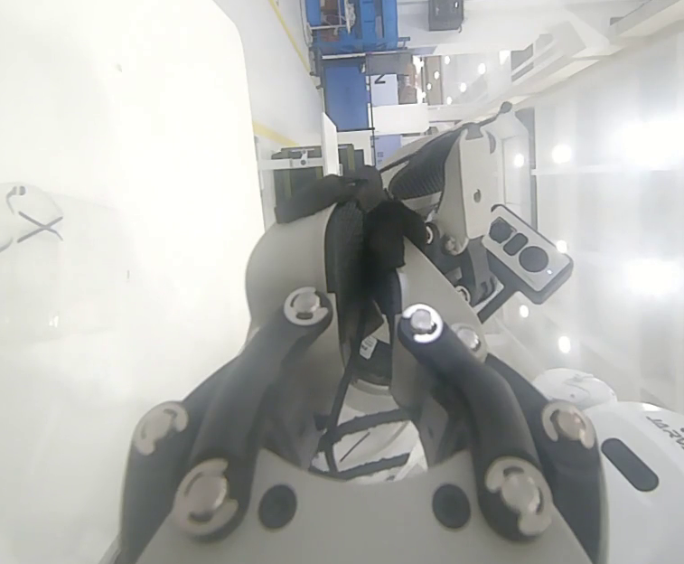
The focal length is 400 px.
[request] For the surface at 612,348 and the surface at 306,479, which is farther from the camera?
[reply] I'd go with the surface at 612,348.
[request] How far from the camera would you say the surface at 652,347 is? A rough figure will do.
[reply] Depth: 4.5 m.
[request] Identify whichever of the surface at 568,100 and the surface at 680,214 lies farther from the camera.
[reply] It would be the surface at 568,100.
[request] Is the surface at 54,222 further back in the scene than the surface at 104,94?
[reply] no
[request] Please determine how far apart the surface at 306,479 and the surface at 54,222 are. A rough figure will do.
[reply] Approximately 0.3 m.
